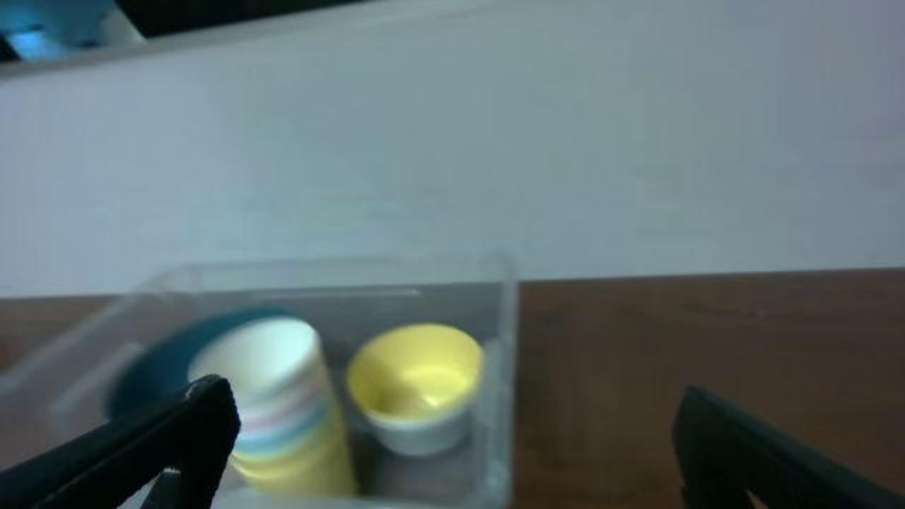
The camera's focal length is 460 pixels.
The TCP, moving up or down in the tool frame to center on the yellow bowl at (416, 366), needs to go 208 millimeters down.
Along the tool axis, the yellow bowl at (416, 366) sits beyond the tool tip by 279 millimeters.
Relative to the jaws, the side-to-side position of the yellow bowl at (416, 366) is 32 millimeters to the left.
